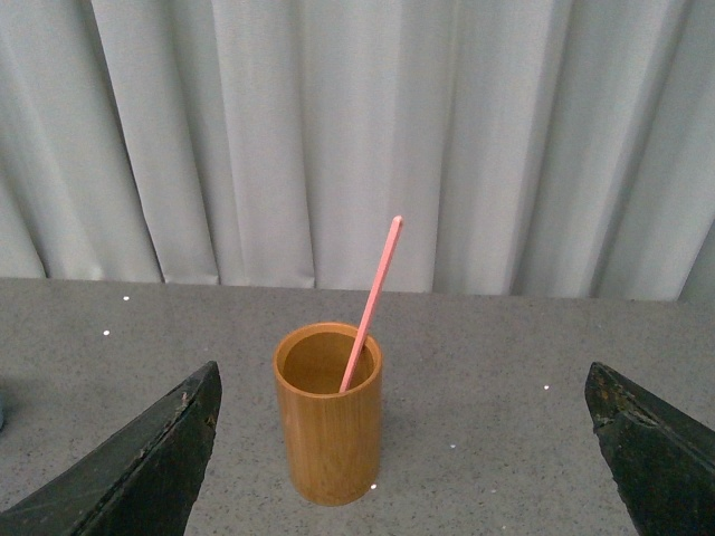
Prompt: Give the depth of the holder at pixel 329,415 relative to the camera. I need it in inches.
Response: approx. 12.0 in

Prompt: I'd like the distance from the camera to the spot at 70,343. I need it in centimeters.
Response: approx. 53.8 cm

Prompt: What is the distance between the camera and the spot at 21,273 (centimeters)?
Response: approx. 67.2 cm

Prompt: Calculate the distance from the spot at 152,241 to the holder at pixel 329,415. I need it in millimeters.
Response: approx. 429 mm

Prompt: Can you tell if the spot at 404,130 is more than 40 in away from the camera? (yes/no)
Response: no

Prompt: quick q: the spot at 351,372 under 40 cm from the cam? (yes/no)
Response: yes

